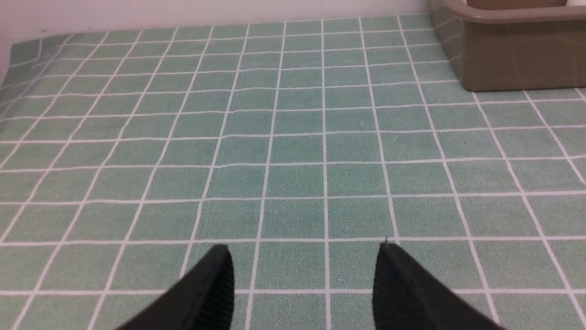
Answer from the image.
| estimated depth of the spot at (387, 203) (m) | 0.306 |
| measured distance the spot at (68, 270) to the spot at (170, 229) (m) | 0.070 |
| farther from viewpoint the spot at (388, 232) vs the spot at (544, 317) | spot at (388, 232) |
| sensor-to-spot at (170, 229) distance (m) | 0.299 |
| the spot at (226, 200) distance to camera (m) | 0.317 |
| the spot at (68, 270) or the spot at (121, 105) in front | spot at (68, 270) |
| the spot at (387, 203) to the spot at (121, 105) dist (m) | 0.285 |
